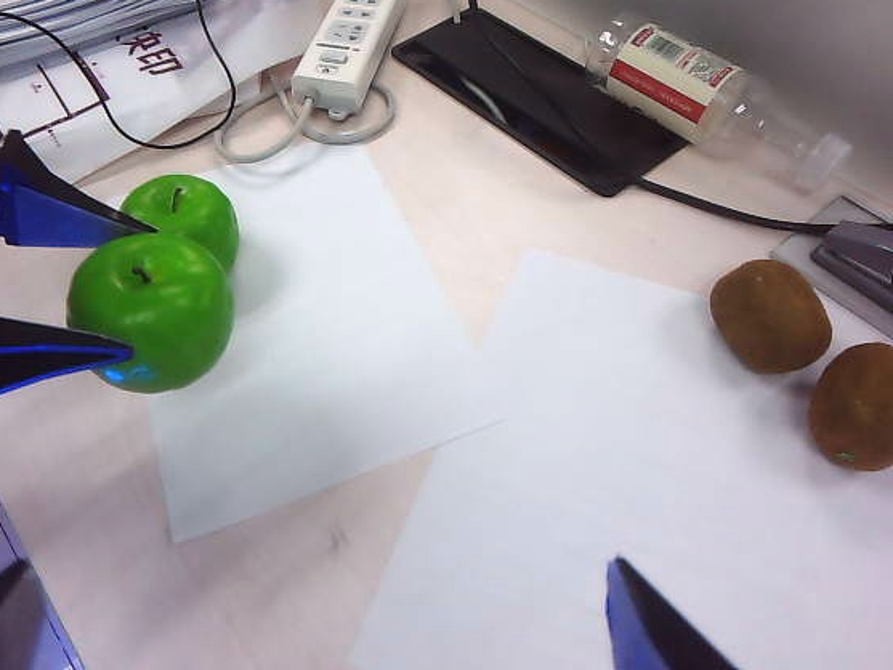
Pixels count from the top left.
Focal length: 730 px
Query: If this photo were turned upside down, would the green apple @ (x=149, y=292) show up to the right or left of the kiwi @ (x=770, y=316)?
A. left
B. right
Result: B
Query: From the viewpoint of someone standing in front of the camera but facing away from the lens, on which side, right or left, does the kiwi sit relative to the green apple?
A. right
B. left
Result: A
